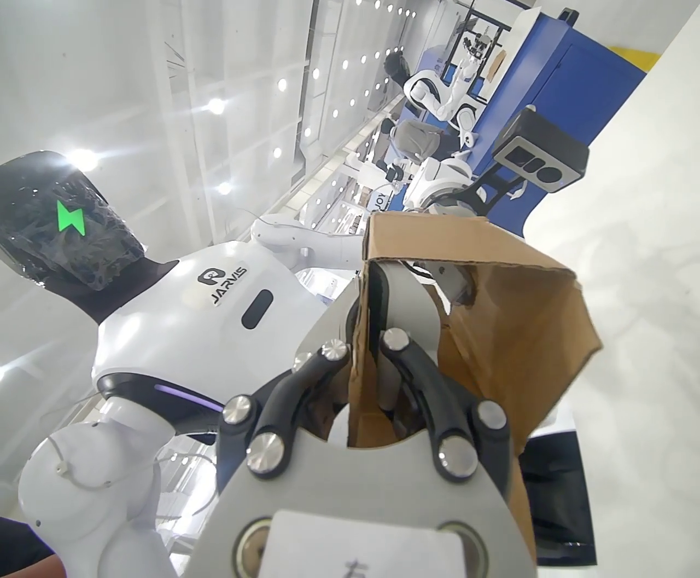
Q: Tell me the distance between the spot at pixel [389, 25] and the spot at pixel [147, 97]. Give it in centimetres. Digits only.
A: 579.6
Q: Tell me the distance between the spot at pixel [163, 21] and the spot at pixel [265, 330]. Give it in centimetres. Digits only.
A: 379.0
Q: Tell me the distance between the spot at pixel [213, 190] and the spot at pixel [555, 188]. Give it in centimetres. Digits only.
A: 468.9
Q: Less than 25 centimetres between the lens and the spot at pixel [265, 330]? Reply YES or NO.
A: NO
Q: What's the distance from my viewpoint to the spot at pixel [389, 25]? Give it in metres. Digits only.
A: 5.764
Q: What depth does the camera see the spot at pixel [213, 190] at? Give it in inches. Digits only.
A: 158.5
